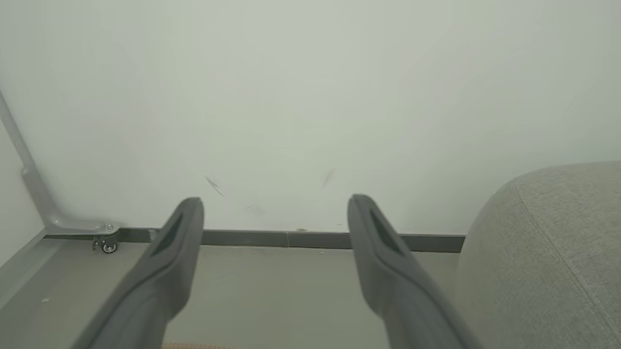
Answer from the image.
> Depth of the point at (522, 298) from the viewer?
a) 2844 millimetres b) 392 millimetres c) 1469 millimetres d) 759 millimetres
b) 392 millimetres
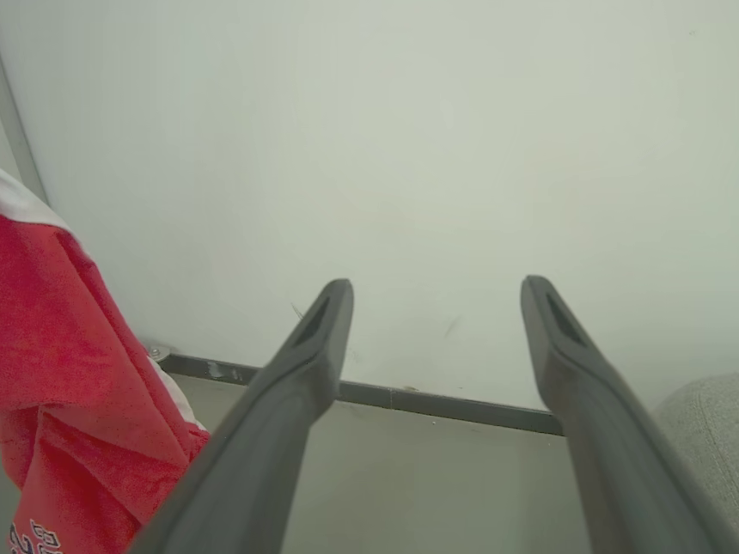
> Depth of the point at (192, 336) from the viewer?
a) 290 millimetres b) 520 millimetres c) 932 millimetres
c) 932 millimetres
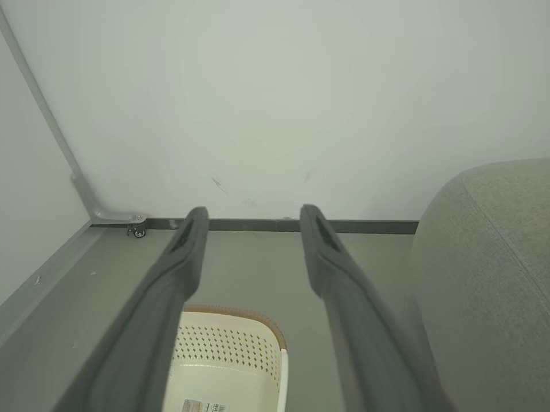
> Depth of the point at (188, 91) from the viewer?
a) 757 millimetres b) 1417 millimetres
a) 757 millimetres
